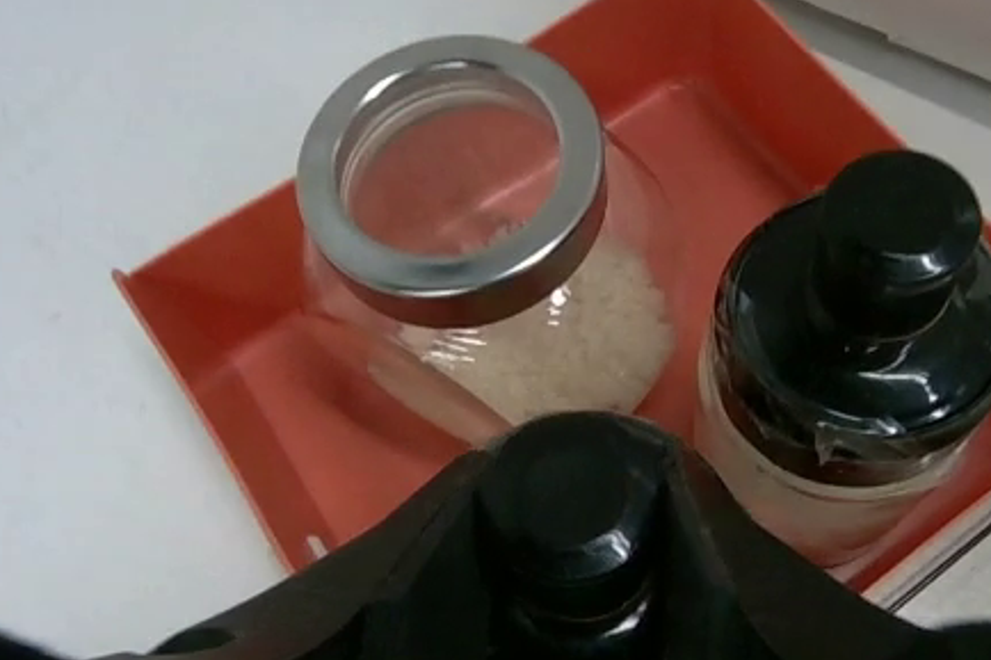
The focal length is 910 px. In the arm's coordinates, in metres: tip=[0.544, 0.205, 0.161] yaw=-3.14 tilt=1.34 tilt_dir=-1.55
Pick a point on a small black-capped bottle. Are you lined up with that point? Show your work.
Small black-capped bottle: pixel (578, 585)
Where the gripper would land if it went straight down: (578, 468)
Error right in the picture ~ 0.003 m
Error up in the picture ~ -0.025 m
Picture right, in the arm's axes = (cos(yaw), sin(yaw)) = (cos(-3.14), sin(-3.14)) = (-1.000, -0.002)
Picture up, in the arm's axes = (-sin(yaw), cos(yaw)) = (0.002, -1.000)
Move = error right * picture right + error up * picture up = 0.003 * (-1.000, -0.002) + (-0.025) * (0.002, -1.000) = (-0.003, 0.025) m
Target = tip + move = (0.544, 0.205) + (-0.003, 0.025) = (0.541, 0.230) m
Length of the move = sqrt((-0.003)**2 + 0.025**2) = 0.025 m
Lined up (within 0.02 m)? 0.025 >= 0.02, so no
